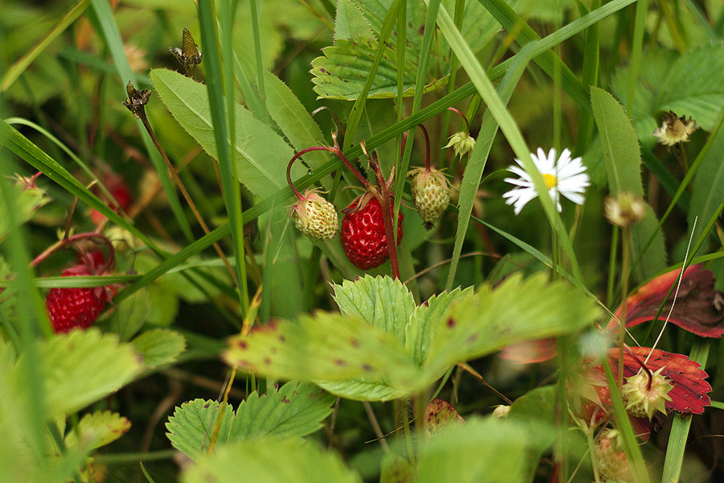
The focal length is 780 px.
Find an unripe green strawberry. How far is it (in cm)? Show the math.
Position in the image: (429, 194)
Edge pixels: (425, 168), (431, 227)
Span in pixels = sqrt((431 - 425)^2 + (227 - 168)^2) = 59 px
True span ≈ 1.3 cm
Depth = focal length * true span / span in pixels = 780 * 1.3 / 59 = 17.2 cm
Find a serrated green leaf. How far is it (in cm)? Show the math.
Position in the image: (384, 354)
Edge pixels: (230, 364), (597, 306)
Span in pixels = sqrt((597 - 230)^2 + (364 - 306)^2) = 372 px
True span ≈ 5.6 cm
Depth = focal length * true span / span in pixels = 780 * 5.6 / 372 = 11.7 cm
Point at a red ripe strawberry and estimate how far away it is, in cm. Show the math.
Position in the image: (366, 234)
Edge pixels: (363, 200), (368, 269)
Span in pixels = sqrt((368 - 363)^2 + (269 - 200)^2) = 69 px
True span ≈ 1.5 cm
Depth = focal length * true span / span in pixels = 780 * 1.5 / 69 = 17.0 cm
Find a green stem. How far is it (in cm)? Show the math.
Position in the image: (623, 298)
Edge pixels: (619, 388), (626, 227)
Span in pixels = sqrt((626 - 619)^2 + (388 - 227)^2) = 161 px
True span ≈ 2.8 cm
Depth = focal length * true span / span in pixels = 780 * 2.8 / 161 = 13.6 cm
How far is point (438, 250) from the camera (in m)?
0.208
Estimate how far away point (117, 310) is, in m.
0.184
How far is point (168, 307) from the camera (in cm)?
21.0
